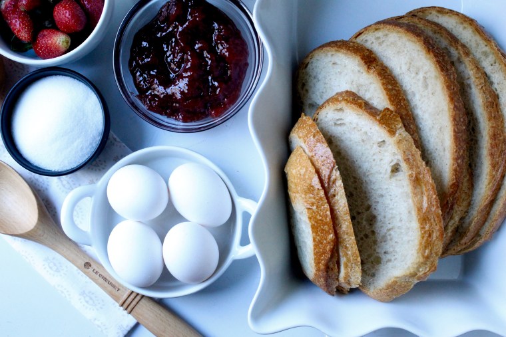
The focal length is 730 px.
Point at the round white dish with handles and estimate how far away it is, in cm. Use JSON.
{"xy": [159, 223], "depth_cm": 62.0}
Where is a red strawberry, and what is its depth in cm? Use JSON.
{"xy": [51, 43], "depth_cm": 59.0}
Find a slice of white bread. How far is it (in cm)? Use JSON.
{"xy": [427, 100], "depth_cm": 53.5}
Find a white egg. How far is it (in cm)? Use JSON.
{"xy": [136, 253], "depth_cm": 58.1}
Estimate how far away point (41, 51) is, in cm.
59.4
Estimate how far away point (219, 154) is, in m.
0.624
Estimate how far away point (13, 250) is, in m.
0.639
